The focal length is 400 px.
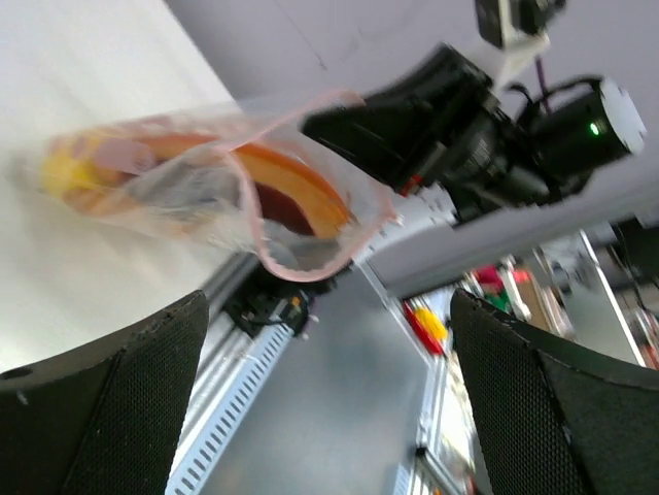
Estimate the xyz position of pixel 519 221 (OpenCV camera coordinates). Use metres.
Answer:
(0.357, -0.057, 0.767)

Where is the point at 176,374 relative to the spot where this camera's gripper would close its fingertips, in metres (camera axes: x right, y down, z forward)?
(-0.045, 0.019, -0.030)

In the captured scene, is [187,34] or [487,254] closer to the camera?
[187,34]

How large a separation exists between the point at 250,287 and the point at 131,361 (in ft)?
1.675

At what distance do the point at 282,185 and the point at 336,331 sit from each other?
45.1 centimetres

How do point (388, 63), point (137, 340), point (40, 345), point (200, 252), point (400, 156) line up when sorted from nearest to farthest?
1. point (137, 340)
2. point (400, 156)
3. point (40, 345)
4. point (200, 252)
5. point (388, 63)

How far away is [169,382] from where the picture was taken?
0.114 metres

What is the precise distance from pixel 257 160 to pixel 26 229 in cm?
26.3

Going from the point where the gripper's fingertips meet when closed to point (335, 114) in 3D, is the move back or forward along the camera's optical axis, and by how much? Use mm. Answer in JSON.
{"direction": "forward", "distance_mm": 137}

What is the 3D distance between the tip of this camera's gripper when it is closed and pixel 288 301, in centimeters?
51.7

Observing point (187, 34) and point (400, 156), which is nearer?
point (400, 156)

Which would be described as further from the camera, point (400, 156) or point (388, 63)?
point (388, 63)

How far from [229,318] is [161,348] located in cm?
46.5

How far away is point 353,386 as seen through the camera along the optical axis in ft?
2.372

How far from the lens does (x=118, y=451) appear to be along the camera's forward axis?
0.088 meters

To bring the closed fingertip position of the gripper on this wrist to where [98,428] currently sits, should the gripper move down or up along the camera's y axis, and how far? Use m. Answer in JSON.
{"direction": "down", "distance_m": 0.018}

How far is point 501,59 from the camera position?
26.8 cm

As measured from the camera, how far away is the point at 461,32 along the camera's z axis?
2.145ft

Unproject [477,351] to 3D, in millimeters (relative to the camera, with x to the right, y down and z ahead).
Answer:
(44, 31, 124)

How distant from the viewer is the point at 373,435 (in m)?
0.715

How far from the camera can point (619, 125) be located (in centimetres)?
25.9

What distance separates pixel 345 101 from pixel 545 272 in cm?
87.1

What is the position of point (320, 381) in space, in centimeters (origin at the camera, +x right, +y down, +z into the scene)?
(-2.0, 21.3, 65.8)

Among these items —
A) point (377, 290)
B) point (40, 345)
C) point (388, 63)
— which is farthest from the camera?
point (377, 290)

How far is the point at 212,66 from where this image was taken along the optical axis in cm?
79.3

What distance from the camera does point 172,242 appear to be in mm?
530

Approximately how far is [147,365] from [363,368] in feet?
2.294
